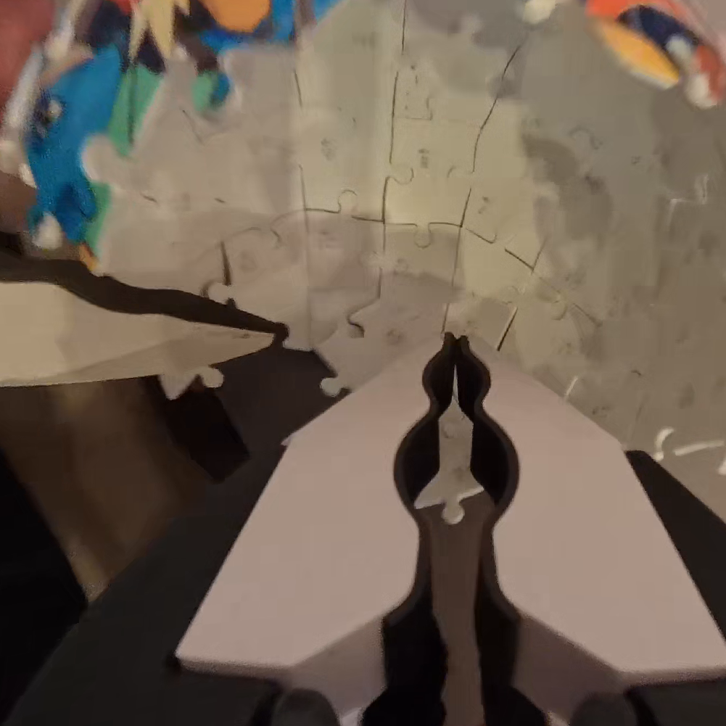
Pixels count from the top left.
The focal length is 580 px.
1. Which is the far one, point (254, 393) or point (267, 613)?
That's point (254, 393).
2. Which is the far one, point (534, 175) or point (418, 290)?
That's point (418, 290).
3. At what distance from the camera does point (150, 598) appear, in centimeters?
I'd say 7.4 centimeters.
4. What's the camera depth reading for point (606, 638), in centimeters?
Somewhere near 6.1 centimeters.
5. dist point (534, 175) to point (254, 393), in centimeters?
Around 10.9 centimeters, point to point.
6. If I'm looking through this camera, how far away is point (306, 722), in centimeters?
Approximately 5.8 centimeters.
